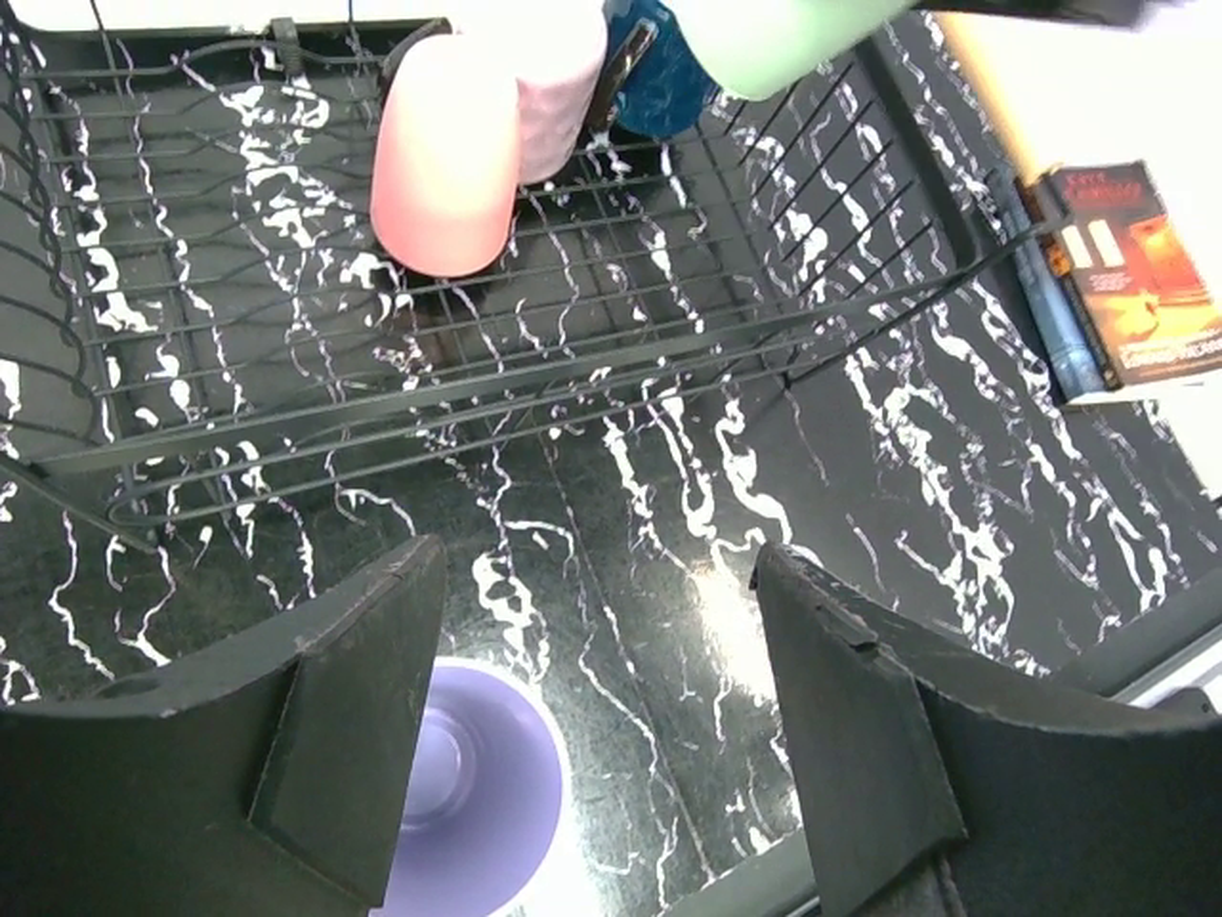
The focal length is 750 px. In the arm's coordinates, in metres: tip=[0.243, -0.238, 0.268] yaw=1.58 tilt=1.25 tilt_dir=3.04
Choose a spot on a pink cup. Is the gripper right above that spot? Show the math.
Pink cup: pixel (447, 161)
Going straight down, the gripper lands at: (450, 674)
Error right in the picture ≈ -0.034 m
Error up in the picture ≈ 0.221 m
Picture right, in the arm's axes = (cos(yaw), sin(yaw)) = (cos(1.58), sin(1.58)) = (-0.009, 1.000)
Picture up, in the arm's axes = (-sin(yaw), cos(yaw)) = (-1.000, -0.009)
Move = error right * picture right + error up * picture up = -0.034 * (-0.009, 1.000) + 0.221 * (-1.000, -0.009) = (-0.221, -0.036) m
Goal = tip + move = (0.243, -0.238) + (-0.221, -0.036) = (0.022, -0.274) m
Length of the move = sqrt((-0.221)^2 + (-0.036)^2) = 0.224 m
Lined up (within 0.02 m)? 0.224 >= 0.02, so no
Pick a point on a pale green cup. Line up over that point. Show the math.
Pale green cup: pixel (757, 46)
Going straight down, the gripper lands at: (450, 674)
Error right in the picture ≈ 0.071 m
Error up in the picture ≈ 0.217 m
Picture right, in the arm's axes = (cos(yaw), sin(yaw)) = (cos(1.58), sin(1.58)) = (-0.009, 1.000)
Picture up, in the arm's axes = (-sin(yaw), cos(yaw)) = (-1.000, -0.009)
Move = error right * picture right + error up * picture up = 0.071 * (-0.009, 1.000) + 0.217 * (-1.000, -0.009) = (-0.218, 0.069) m
Goal = tip + move = (0.243, -0.238) + (-0.218, 0.069) = (0.025, -0.169) m
Length of the move = sqrt((-0.218)^2 + 0.069^2) = 0.229 m
Already lined up (within 0.02 m)? 0.229 >= 0.02, so no
